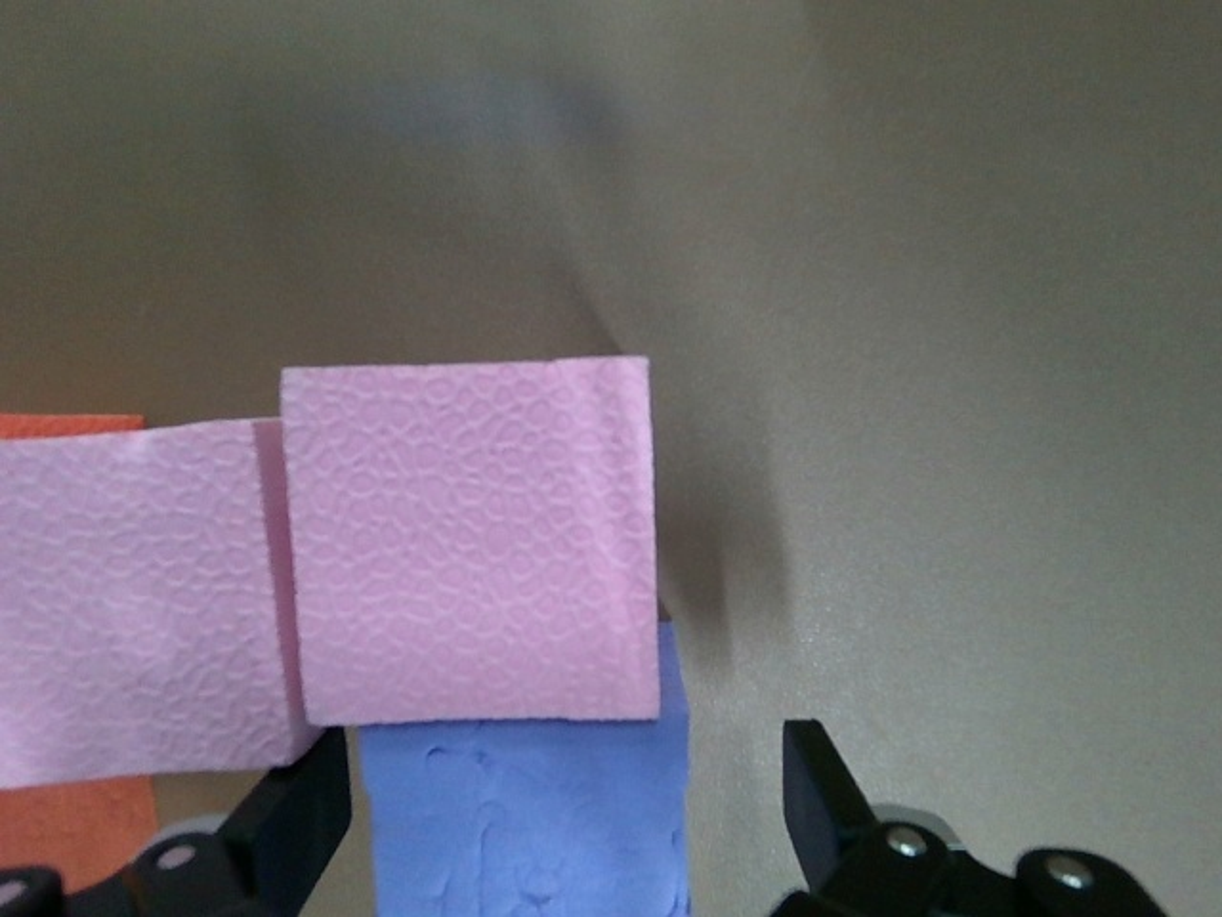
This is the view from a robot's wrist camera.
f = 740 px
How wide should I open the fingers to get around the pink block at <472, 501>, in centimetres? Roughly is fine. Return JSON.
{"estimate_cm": 6}
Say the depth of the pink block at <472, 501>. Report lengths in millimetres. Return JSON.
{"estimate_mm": 120}
